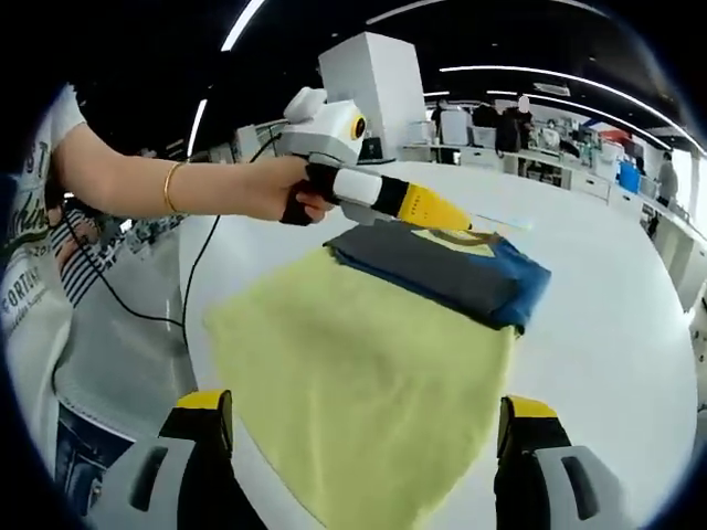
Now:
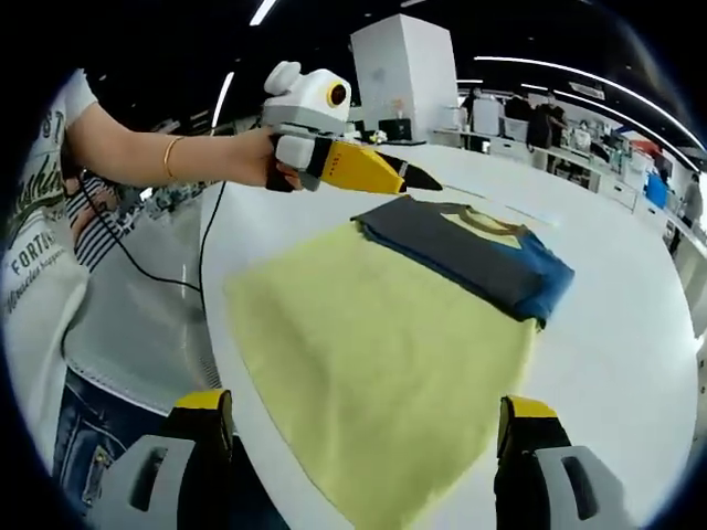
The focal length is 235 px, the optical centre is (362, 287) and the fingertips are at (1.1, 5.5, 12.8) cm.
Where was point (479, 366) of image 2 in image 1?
[459, 378]
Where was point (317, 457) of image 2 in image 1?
[306, 482]
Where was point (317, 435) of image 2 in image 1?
[303, 459]
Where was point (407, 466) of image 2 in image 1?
[396, 481]
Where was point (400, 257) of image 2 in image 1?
[372, 278]
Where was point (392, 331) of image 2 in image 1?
[369, 352]
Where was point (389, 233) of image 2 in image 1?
[361, 256]
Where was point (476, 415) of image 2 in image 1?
[461, 425]
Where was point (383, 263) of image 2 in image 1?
[356, 285]
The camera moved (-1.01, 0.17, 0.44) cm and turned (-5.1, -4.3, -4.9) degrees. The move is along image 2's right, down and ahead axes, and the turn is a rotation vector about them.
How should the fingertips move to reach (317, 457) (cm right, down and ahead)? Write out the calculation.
In image 1: (306, 482)
Lens distortion: too large to triangulate
Estimated depth ≈ 13.9 cm
Right of the camera ≈ -3.3 cm
Down from the camera ≈ 12.7 cm
From the fingertips = (right, down, depth) − fingertips = (-3.3, 12.7, 13.9) − (1.1, 5.5, 12.8) = (-4.4, 7.2, 1.1) cm
Between the fingers? no
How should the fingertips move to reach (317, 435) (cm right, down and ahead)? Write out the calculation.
In image 1: (303, 459)
Lens distortion: too large to triangulate
Estimated depth ≈ 15.3 cm
Right of the camera ≈ -3.4 cm
Down from the camera ≈ 11.5 cm
From the fingertips = (right, down, depth) − fingertips = (-3.4, 11.5, 15.3) − (1.1, 5.5, 12.8) = (-4.5, 6.0, 2.5) cm
Between the fingers? no
